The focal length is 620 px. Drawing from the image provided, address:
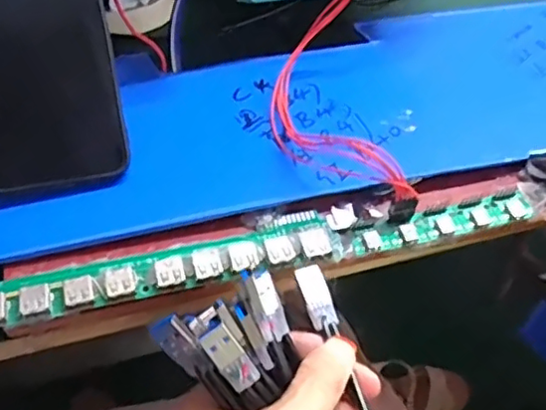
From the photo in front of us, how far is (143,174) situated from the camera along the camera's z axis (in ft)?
1.102

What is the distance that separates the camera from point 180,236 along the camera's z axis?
319mm

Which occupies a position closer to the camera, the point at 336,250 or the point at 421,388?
the point at 336,250

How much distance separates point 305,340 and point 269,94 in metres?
0.164

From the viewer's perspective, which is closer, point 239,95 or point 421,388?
point 239,95

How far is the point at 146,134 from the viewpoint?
35.4cm

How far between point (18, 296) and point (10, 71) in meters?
0.116

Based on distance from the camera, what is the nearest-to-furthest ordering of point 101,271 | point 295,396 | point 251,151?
point 295,396 < point 101,271 < point 251,151

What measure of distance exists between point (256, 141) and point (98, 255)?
0.350 ft

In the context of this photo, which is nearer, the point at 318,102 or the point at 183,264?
the point at 183,264

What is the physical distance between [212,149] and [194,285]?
8.7 centimetres

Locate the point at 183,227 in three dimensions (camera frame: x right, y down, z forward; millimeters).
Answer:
(-46, 12, 322)

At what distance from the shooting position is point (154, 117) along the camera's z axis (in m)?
0.365

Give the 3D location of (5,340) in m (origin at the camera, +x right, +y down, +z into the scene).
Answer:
(-0.125, 0.063, 0.287)

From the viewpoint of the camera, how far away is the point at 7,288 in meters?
0.290

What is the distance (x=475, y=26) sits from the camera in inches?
16.83

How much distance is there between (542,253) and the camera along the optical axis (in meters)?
0.381

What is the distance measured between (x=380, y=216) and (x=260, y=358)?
11.3 centimetres

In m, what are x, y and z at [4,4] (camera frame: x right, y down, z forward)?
(-0.137, -0.102, 0.313)

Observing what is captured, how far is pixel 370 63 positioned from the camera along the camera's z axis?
0.404 meters

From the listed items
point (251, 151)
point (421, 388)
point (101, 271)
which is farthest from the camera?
point (421, 388)

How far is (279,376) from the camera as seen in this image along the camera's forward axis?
0.825 feet

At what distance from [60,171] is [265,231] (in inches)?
4.46
